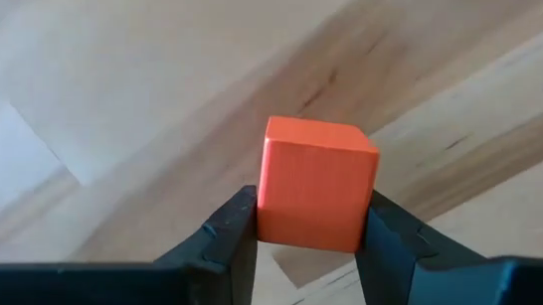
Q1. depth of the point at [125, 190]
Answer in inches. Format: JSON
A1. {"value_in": 5.2}

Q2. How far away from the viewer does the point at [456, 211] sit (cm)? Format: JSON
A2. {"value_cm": 12.8}

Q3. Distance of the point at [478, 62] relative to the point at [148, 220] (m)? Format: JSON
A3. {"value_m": 0.140}

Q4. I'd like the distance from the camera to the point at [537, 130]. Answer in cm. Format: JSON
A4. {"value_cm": 11.7}

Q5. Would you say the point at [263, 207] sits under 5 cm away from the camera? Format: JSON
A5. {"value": false}

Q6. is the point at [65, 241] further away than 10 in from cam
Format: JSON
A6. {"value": false}

